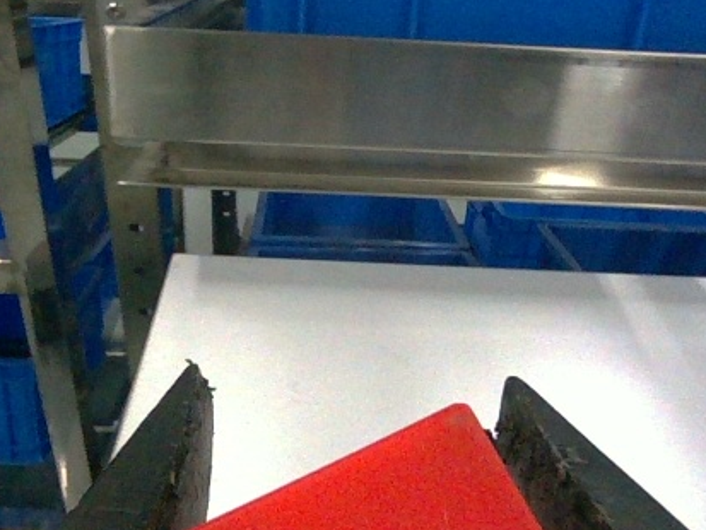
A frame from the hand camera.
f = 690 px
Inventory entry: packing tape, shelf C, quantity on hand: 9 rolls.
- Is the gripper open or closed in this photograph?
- It is open.
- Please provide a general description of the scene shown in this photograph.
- The photograph shows a flat work surface with a metal frame and a wide horizontal metal beam behind it. Several plastic containers are visible in the background. Two dark gripper fingers extend into the lower part of the view, with a brightly coloured object between them.
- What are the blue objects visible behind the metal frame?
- Plastic bins or crates.
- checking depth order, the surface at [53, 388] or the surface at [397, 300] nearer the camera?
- the surface at [397, 300]
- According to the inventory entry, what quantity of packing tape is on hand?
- There are 9 rolls of packing tape on hand.
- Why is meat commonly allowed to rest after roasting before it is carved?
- Resting allows the meat to retain more of its juices when it is carved.
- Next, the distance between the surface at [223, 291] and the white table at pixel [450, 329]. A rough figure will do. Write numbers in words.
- sixteen centimetres
